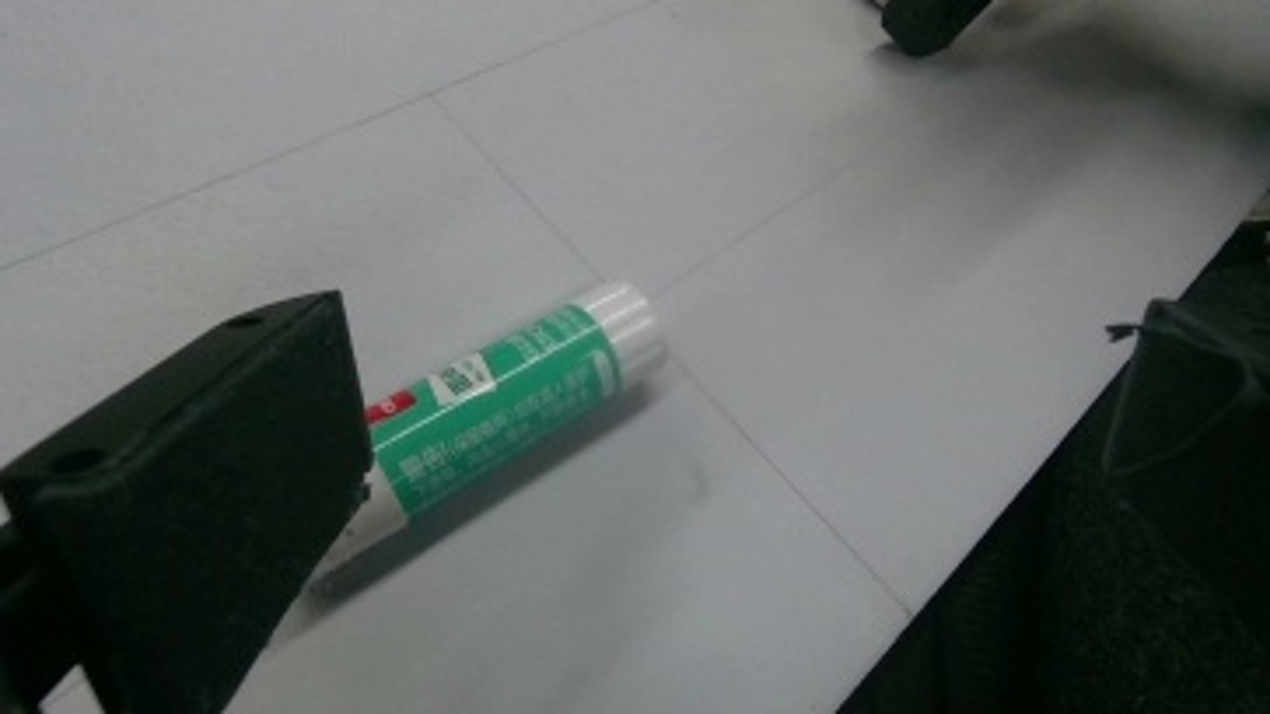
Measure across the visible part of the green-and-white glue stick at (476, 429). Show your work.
Actual size ≈ 2.3 cm
Endpoints: (439, 371), (497, 463)
Size in pixels = sqrt((497 - 439)^2 + (463 - 371)^2) = 109 px
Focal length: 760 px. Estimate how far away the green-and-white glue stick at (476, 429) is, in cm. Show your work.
Distance from the camera = focal length * actual size / size in pixels = 760 * 2.3 / 109 = 16.0 cm
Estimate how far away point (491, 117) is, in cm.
22.5
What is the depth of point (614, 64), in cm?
24.8
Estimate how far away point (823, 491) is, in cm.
19.7
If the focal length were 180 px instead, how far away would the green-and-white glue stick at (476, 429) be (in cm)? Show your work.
Distance from the camera = focal length * actual size / size in pixels = 180 * 2.3 / 109 = 3.8 cm
